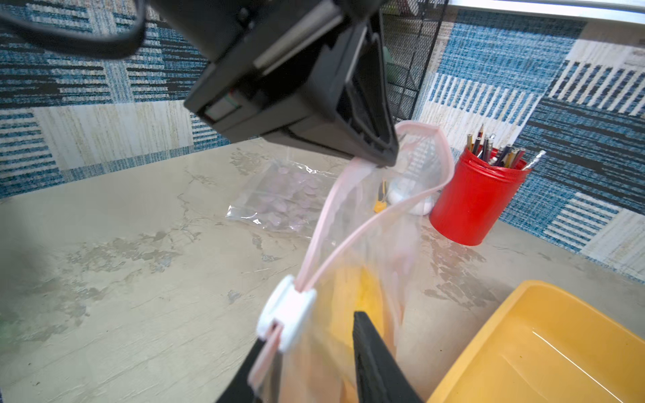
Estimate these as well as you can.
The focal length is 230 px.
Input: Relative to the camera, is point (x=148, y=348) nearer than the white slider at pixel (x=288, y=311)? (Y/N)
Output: N.
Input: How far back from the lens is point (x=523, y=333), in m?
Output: It's 0.299 meters away.
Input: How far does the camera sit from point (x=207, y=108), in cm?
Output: Somewhere near 9.9 centimeters.
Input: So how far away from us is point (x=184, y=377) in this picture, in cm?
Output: The depth is 21.3 centimeters.
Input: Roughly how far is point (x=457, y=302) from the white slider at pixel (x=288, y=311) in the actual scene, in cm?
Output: About 34.3 centimeters.
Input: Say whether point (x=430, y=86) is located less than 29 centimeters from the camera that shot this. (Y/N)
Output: N.
